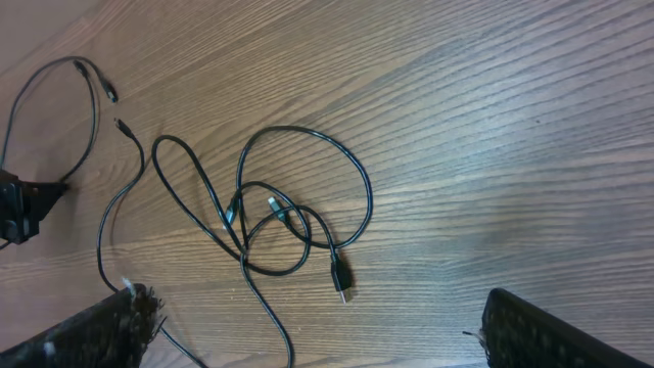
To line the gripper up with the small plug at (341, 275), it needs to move 1.7 cm right.
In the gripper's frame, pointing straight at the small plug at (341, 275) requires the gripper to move down.
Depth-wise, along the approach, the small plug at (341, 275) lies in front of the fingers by 20.0 cm.
